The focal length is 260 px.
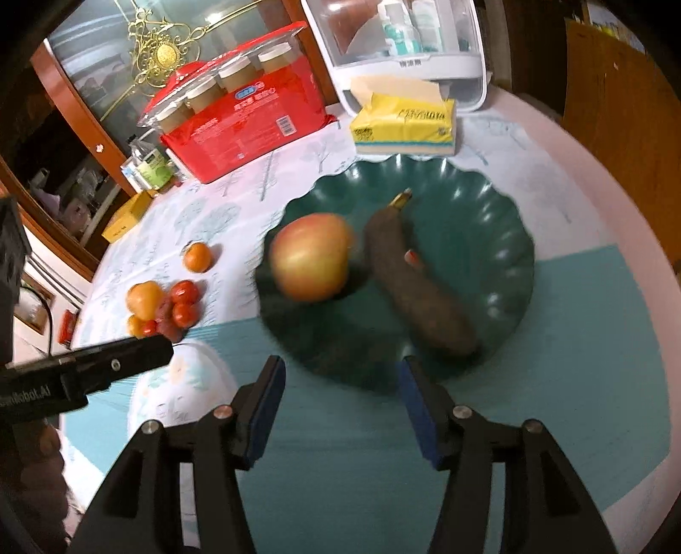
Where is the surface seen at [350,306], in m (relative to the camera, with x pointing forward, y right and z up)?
(0.206, 0.007, -0.010)

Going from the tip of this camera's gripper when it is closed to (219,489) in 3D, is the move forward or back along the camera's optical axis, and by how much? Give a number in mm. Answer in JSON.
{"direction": "back", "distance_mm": 87}

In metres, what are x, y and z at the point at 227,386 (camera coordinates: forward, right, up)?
(0.209, -0.104, -0.084)

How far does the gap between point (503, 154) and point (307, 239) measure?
0.931 ft

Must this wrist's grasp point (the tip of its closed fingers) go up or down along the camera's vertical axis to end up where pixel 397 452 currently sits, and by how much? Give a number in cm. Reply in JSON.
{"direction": "down", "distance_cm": 6.9}

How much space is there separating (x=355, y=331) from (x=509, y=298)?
11.5cm

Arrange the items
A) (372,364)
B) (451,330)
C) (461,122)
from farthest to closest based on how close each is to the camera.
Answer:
(461,122) > (372,364) > (451,330)

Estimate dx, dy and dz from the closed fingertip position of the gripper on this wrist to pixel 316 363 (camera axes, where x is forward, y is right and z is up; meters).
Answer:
(0.040, -0.018, -0.010)

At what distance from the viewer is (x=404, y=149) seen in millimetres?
289

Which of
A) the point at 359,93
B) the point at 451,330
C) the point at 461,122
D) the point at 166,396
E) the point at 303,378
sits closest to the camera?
the point at 451,330

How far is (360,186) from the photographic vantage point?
264 millimetres

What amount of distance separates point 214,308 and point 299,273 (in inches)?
5.69

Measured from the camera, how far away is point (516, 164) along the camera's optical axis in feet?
0.78

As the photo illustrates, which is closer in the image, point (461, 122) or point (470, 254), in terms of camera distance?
point (470, 254)

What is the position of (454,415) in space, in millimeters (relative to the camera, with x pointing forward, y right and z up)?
(72, 36, -39)

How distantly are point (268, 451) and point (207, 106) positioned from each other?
1.548 feet

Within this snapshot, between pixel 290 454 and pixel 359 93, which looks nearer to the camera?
pixel 290 454

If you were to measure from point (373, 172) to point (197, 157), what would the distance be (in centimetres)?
33.9

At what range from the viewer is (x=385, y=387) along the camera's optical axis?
0.15 metres

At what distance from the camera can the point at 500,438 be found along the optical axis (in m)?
0.06

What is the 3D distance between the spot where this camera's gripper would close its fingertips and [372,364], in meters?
0.04

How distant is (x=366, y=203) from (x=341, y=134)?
0.21m

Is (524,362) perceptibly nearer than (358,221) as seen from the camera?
Yes

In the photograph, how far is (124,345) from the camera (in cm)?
9.4

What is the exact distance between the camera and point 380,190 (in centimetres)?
25.9

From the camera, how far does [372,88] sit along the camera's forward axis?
26.5 cm

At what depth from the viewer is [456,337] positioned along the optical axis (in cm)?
14.2
